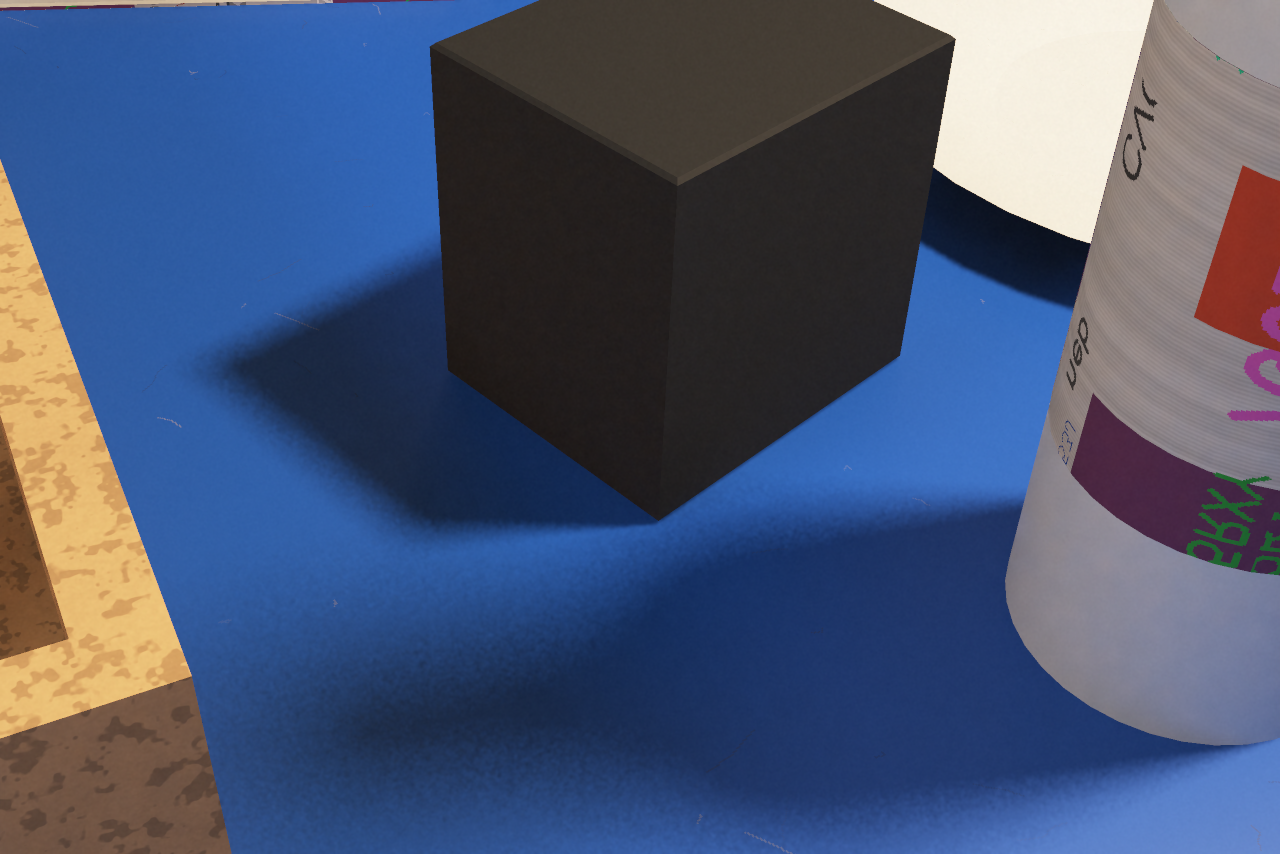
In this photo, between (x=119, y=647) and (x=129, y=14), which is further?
(x=129, y=14)

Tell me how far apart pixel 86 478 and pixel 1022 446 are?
0.189 meters

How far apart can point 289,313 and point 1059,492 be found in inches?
6.63

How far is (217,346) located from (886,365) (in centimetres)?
13.9

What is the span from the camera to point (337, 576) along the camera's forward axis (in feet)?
0.947

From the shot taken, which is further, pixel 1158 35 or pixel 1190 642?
pixel 1190 642

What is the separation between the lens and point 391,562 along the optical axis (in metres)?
0.292

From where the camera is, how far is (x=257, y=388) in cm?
32.7

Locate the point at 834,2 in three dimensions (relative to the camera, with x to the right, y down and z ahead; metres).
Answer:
(0.036, -0.078, 0.300)

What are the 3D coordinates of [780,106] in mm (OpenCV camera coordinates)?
(23, -53, 271)

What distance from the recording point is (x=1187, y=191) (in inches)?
8.45

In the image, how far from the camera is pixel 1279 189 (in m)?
0.204

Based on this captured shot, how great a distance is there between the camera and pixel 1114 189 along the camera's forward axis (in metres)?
0.233

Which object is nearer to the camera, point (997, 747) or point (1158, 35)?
point (1158, 35)

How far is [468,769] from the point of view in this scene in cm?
25.8

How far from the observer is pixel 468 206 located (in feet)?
0.979

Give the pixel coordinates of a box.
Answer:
[681, 220]
